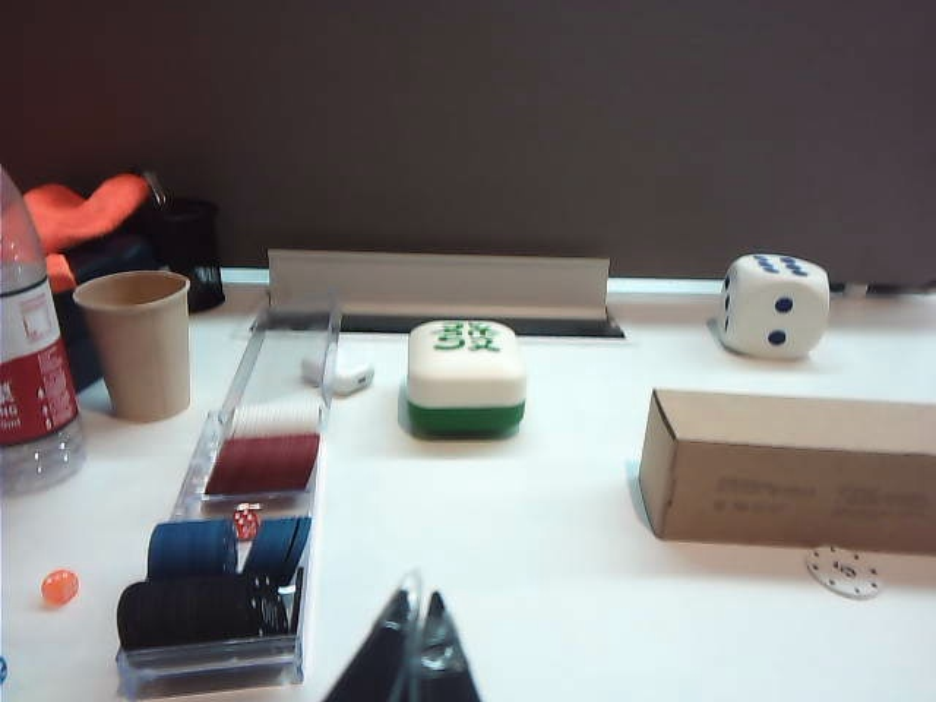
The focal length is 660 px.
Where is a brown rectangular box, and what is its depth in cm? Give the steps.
Pixel: (790, 468)
Opposite edges: (785, 546), (793, 397)
Apparent size = sqrt((793 - 785)**2 + (546 - 397)**2) = 149 px
Real size ~ 9.0 cm
Distance = focal length * real size / apparent size = 660 * 9.0 / 149 = 39.9 cm
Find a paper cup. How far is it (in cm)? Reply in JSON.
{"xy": [136, 344], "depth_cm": 45.5}
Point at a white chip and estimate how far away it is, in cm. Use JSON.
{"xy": [844, 572], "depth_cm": 37.0}
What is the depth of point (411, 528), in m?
0.390
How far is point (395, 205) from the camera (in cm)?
72.3
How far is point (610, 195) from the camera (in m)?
0.733
